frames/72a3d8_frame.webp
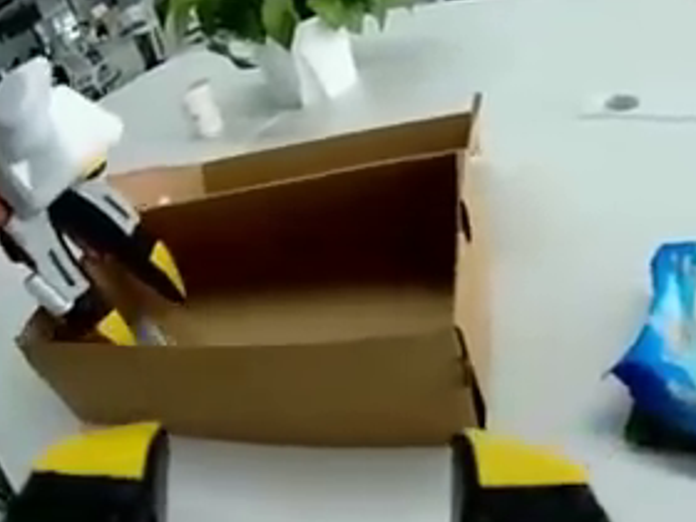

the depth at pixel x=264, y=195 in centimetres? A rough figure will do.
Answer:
37 centimetres.
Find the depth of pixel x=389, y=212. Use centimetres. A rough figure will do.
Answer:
36 centimetres.
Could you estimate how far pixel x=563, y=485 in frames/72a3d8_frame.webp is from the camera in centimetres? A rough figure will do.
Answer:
8 centimetres.
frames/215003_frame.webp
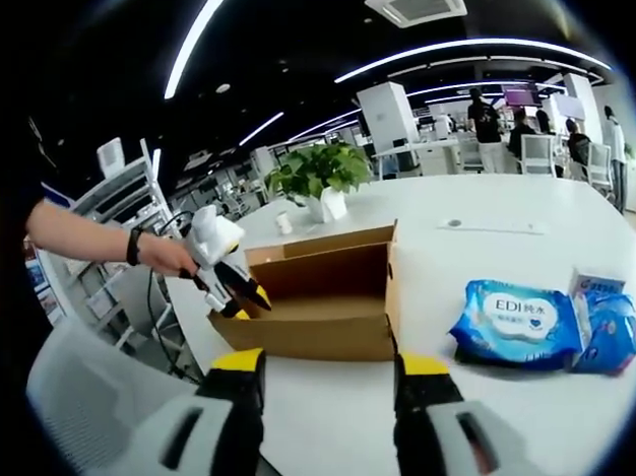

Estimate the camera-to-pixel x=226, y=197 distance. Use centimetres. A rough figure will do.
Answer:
534 centimetres.
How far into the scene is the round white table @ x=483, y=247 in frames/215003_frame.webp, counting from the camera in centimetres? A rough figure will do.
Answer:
34 centimetres.
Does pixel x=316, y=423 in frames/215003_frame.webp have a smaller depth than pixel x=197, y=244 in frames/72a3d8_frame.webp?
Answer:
Yep.
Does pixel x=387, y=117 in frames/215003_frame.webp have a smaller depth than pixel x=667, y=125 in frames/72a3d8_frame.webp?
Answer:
Nope.
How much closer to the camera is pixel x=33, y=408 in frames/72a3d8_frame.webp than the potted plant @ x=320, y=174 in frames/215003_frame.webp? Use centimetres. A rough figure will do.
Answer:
31 centimetres.
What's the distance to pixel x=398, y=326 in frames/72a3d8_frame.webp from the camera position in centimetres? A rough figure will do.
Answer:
34 centimetres.
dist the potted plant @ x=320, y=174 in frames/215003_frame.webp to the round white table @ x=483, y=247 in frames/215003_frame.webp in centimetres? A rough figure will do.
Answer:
53 centimetres.
